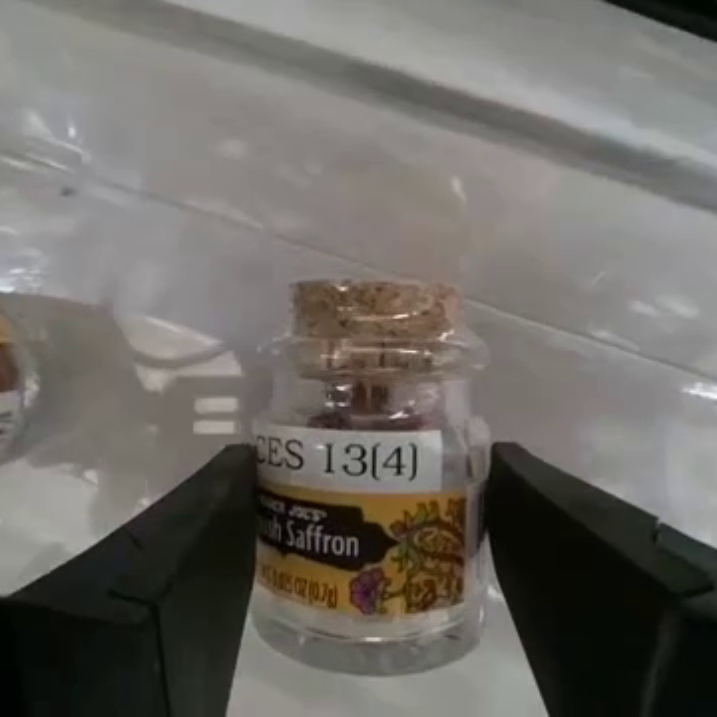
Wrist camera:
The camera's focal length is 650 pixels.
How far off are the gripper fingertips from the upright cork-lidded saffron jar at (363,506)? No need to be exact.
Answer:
Approximately 2cm
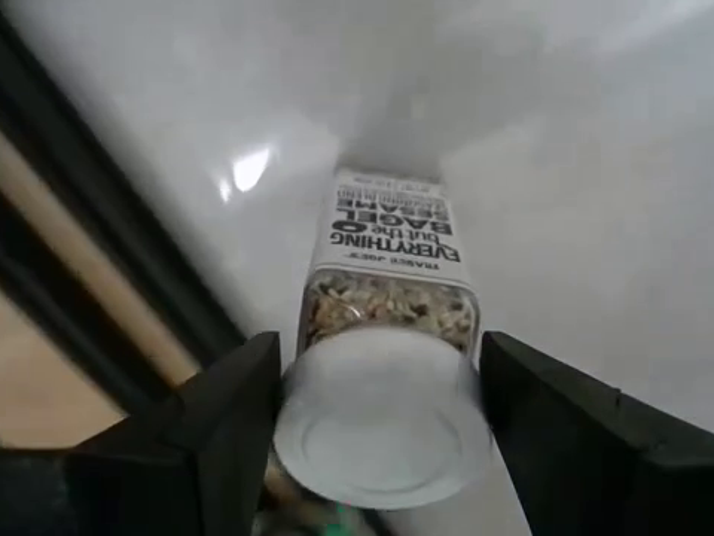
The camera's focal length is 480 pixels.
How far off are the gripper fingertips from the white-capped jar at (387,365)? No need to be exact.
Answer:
Approximately 2cm
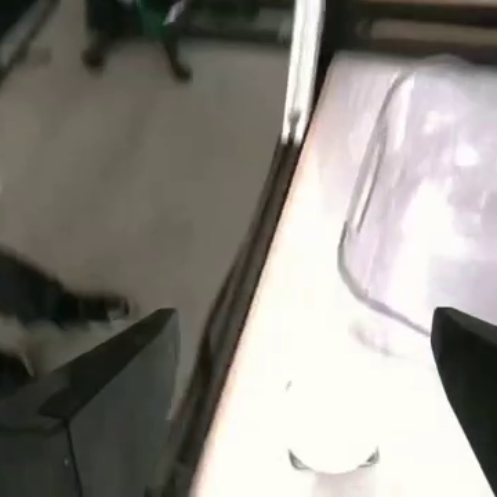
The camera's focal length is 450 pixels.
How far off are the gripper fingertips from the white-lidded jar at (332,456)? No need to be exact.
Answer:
Approximately 21cm
